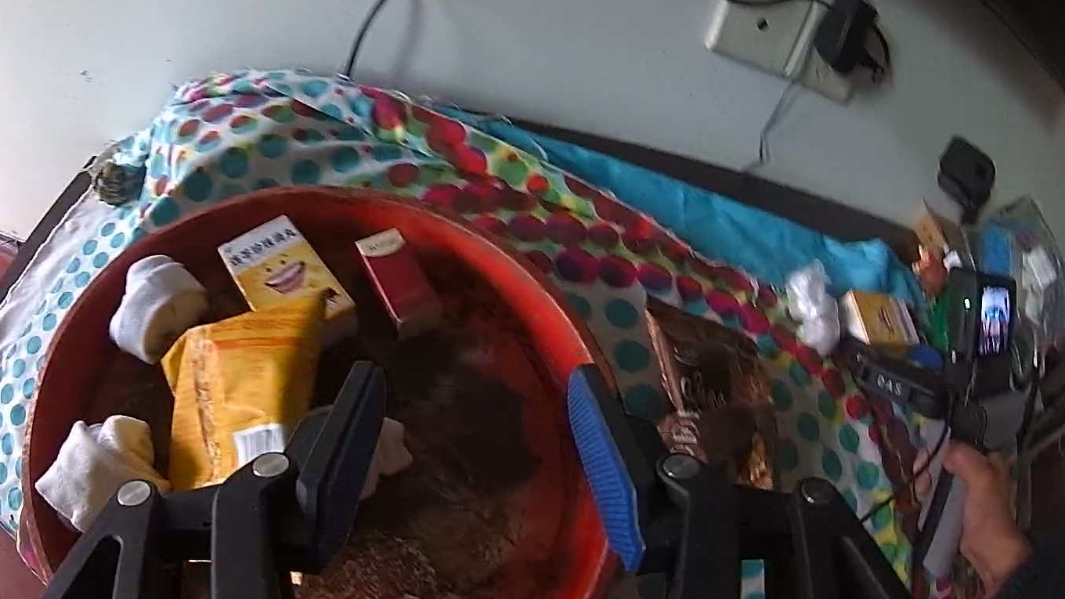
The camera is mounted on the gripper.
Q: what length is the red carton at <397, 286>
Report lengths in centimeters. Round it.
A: 7 cm
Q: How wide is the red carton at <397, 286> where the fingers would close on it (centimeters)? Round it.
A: 3 cm
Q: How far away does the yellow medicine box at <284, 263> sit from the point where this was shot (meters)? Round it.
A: 0.27 m
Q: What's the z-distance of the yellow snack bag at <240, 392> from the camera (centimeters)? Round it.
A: 18 cm
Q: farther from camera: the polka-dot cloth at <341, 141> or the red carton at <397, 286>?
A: the polka-dot cloth
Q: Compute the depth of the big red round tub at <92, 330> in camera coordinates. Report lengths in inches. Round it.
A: 9 in
